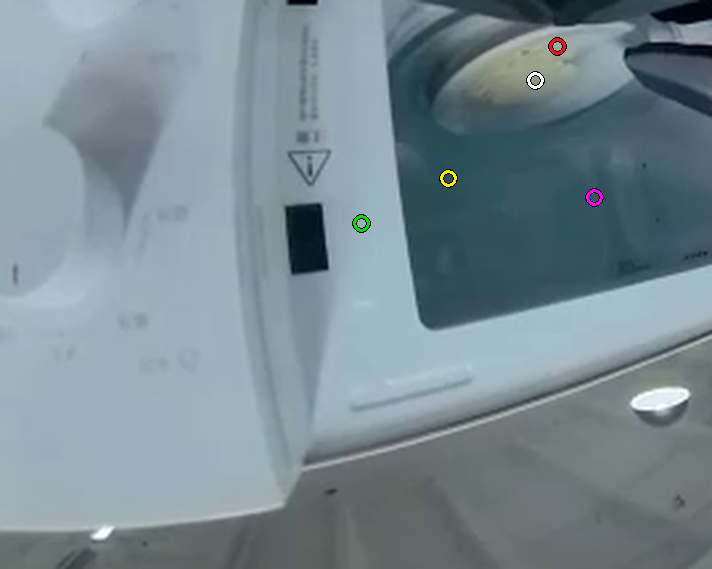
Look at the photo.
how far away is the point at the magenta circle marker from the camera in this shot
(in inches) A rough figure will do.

16 in

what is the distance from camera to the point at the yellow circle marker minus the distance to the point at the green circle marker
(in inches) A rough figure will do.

11 in

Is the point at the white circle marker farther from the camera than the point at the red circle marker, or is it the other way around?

the point at the white circle marker

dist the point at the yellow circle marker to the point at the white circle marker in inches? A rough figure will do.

7 in

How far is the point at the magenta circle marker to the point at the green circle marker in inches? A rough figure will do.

15 in

